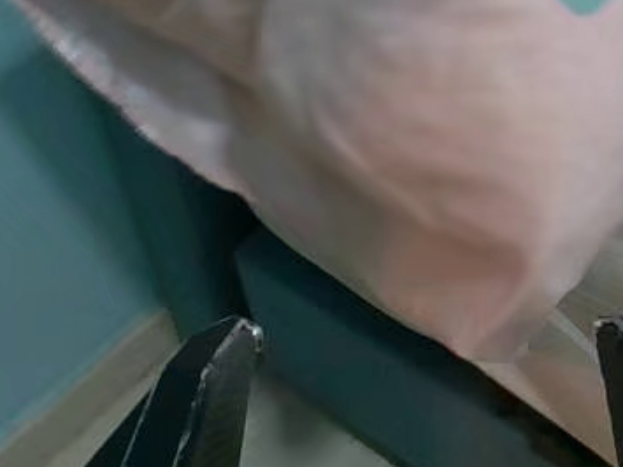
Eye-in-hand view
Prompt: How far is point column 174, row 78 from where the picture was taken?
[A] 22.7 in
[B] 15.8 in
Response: B

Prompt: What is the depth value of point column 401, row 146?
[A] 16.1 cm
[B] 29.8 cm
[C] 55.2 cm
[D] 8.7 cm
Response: B

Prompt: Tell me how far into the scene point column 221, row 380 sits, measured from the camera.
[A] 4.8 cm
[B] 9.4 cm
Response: B

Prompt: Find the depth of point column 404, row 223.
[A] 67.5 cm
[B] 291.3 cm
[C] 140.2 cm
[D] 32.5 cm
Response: D

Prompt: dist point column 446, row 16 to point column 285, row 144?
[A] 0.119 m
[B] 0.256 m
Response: A

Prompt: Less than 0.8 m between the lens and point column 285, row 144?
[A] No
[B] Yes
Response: B

